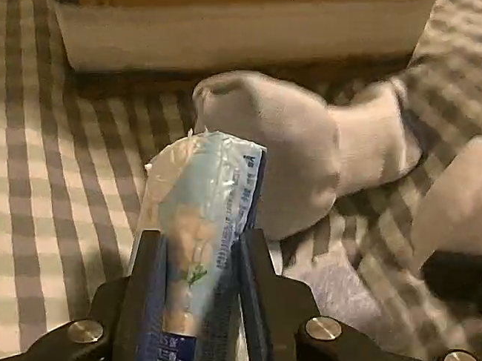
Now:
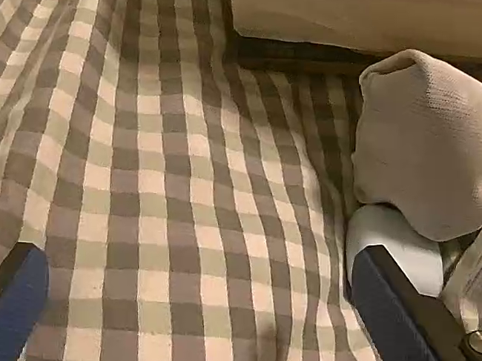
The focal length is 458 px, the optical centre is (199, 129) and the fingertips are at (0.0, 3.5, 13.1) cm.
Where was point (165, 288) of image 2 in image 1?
[12, 288]
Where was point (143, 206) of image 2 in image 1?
out of view
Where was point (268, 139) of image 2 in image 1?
[103, 160]
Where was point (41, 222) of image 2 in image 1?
out of view
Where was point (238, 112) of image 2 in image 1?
[73, 139]
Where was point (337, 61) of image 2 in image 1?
[170, 80]
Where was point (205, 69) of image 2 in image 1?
[44, 103]
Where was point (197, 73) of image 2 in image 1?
[37, 107]
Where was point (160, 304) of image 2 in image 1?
[9, 299]
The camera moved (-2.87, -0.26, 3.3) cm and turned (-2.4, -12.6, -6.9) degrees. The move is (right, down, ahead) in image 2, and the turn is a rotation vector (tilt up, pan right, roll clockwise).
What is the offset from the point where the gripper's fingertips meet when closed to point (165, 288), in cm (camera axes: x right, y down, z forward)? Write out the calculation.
In image 1: (12, 288)
Lens distortion: too large to triangulate
Depth ≈ 12.3 cm
Right of the camera ≈ -1.0 cm
Down from the camera ≈ 4.5 cm
Offset = (right, down, depth) - fingertips = (-1.0, 4.5, 12.3) - (0.0, 3.5, 13.1) = (-1.0, 1.0, -0.8) cm
Between the fingers? yes
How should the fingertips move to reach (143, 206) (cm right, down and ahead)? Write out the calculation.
In image 1: out of view, so can't triangulate
Depth ≈ 14.2 cm
Right of the camera = (x - centre x) × depth / focal length = (143 - 199) × 14.2 / 458 = -1.7 cm
Down from the camera = (y - centre y) × depth / focal length = (206 - 129) × 14.2 / 458 = 2.4 cm
Offset = (right, down, depth) - fingertips = (-1.7, 2.4, 14.2) - (0.0, 3.5, 13.1) = (-1.7, -1.1, 1.1) cm
Between the fingers? maybe
